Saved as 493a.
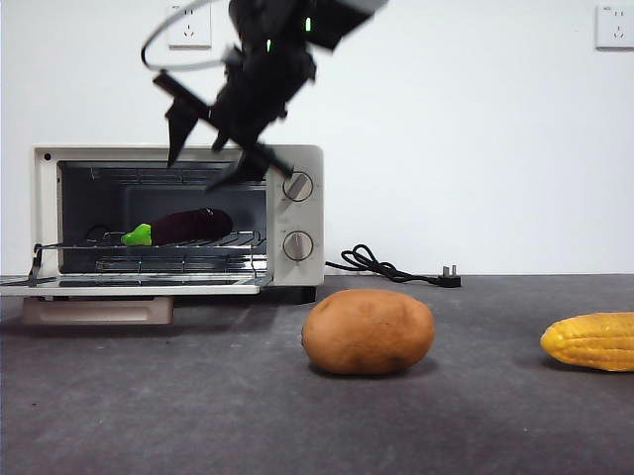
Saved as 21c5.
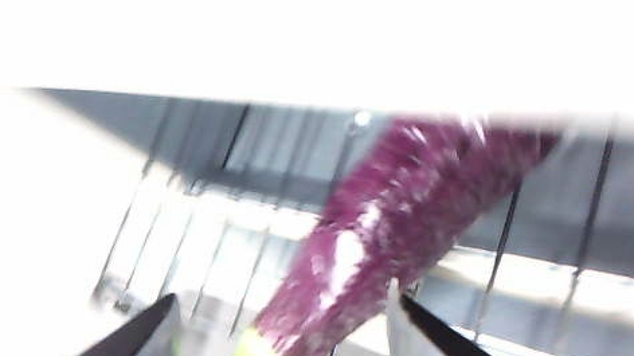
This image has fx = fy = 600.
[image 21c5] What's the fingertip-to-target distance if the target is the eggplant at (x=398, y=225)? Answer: The gap from the gripper tips to the eggplant at (x=398, y=225) is around 55 mm.
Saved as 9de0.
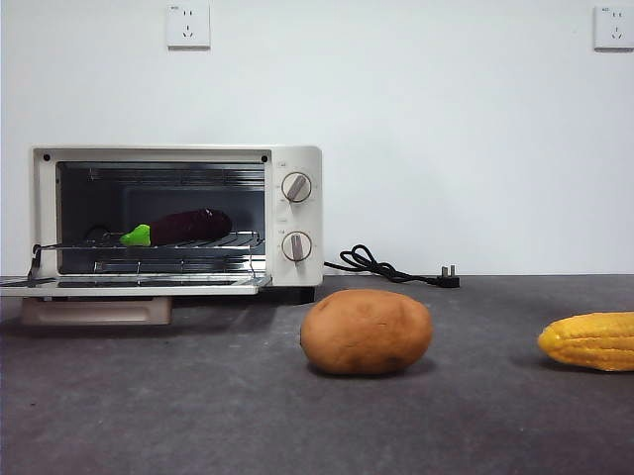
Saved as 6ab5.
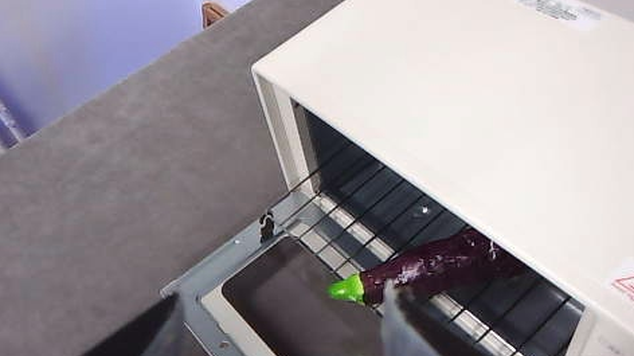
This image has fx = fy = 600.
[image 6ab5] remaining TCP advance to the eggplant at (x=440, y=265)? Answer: The approach depth from the fingertips to the eggplant at (x=440, y=265) is about 265 mm.
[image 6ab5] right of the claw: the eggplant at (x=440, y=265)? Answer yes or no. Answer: Yes
